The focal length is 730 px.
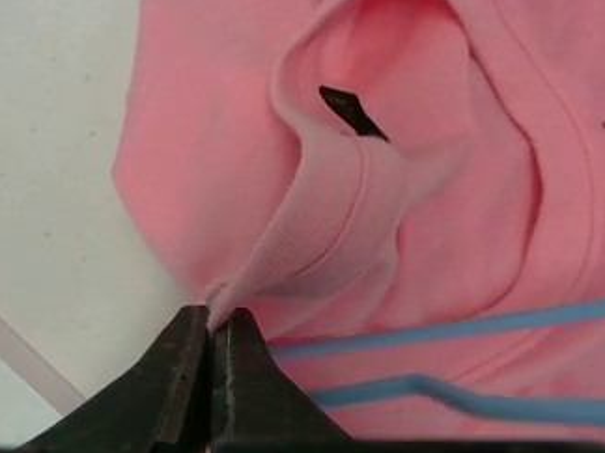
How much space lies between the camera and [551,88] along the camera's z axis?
8.56 inches

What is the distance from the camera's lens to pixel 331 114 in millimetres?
230

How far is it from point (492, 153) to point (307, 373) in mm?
91

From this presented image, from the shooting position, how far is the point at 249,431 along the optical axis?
0.269 feet

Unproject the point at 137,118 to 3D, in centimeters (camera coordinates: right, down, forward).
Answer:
(-5.4, -3.5, 23.4)

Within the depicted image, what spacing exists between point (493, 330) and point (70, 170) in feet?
0.54

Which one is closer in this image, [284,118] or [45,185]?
[284,118]

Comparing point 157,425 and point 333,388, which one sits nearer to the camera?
point 157,425

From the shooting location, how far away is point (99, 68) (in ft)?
0.88

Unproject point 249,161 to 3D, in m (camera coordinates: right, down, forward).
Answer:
(-0.017, -0.021, 0.233)

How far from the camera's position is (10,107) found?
0.895 ft

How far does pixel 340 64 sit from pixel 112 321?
0.446ft

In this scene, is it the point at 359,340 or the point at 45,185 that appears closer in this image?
the point at 359,340

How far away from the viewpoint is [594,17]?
214 mm

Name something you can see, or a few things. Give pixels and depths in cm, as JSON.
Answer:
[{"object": "t-shirt", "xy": [516, 28], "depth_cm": 21.5}]

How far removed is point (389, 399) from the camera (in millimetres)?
244

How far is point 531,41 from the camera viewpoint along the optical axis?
0.22 m

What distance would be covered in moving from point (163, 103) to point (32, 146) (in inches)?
2.88
